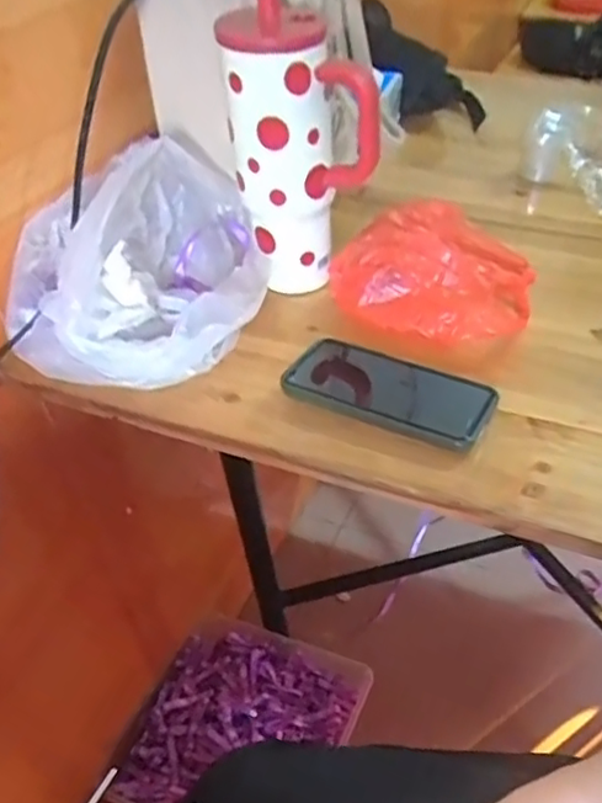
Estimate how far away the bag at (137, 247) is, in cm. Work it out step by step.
Endpoints: (10, 274), (266, 272)
True size ≈ 22.1 cm
Size in pixels = √((266 - 10)² + (274 - 272)²) = 256 px
Focal length ≈ 710 px
Distance = focal length × true size / size in pixels = 710 × 22.1 / 256 = 61.3 cm
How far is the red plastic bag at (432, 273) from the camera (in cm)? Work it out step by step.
Endpoints: (329, 273), (534, 273)
True size ≈ 18.9 cm
Size in pixels = 534 - 329 = 205 px
Distance = focal length × true size / size in pixels = 710 × 18.9 / 205 = 65.5 cm
